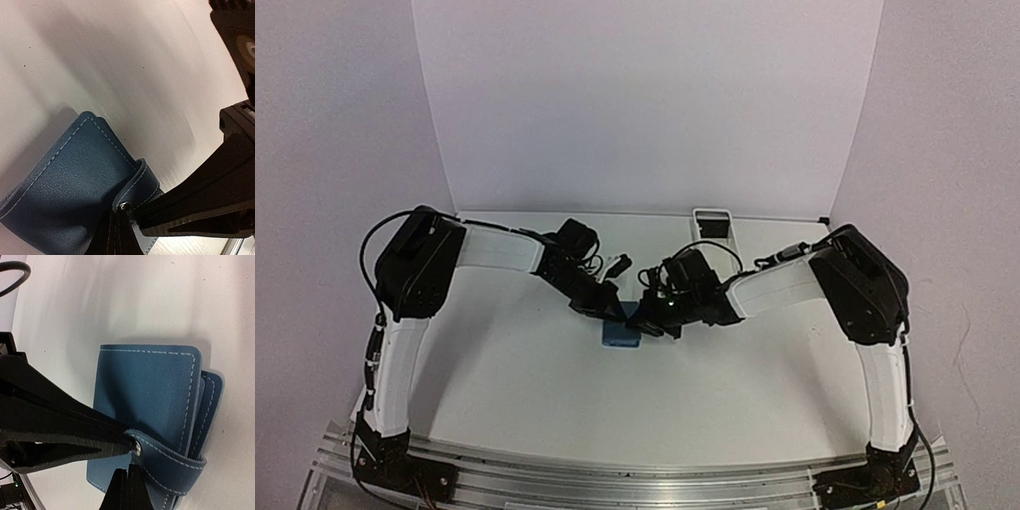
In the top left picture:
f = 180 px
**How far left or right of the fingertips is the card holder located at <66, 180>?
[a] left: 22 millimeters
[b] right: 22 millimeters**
[a] left: 22 millimeters

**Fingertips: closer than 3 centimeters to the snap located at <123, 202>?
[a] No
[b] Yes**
[b] Yes

